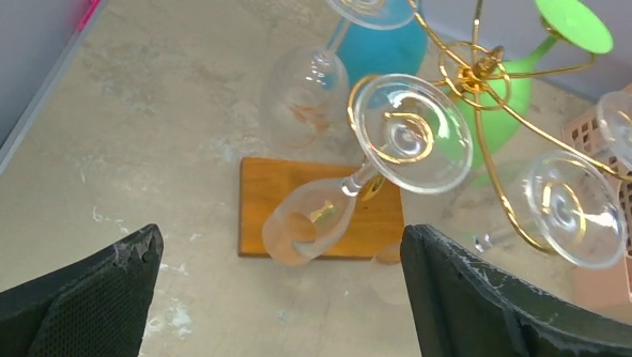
Q1. Point (x=13, y=30) — depth?
A1. 47.8 centimeters.

Q2. Depth to point (x=406, y=129), please.
A2. 24.0 centimeters.

Q3. What distance separates point (x=120, y=163) from the camera?
A3. 53.4 centimeters.

Q4. Find how much deeper point (x=369, y=248) is than point (x=1, y=251) in this image.
A4. 11.2 centimeters.

Q5. How far away does point (x=550, y=214) sit from the point where this was shot?
A5. 25.5 centimeters.

Q6. What's the straight distance from point (x=120, y=163) over to point (x=369, y=248)?
A6. 31.5 centimeters.

Q7. the depth at point (x=353, y=183)?
A7. 30.2 centimeters.

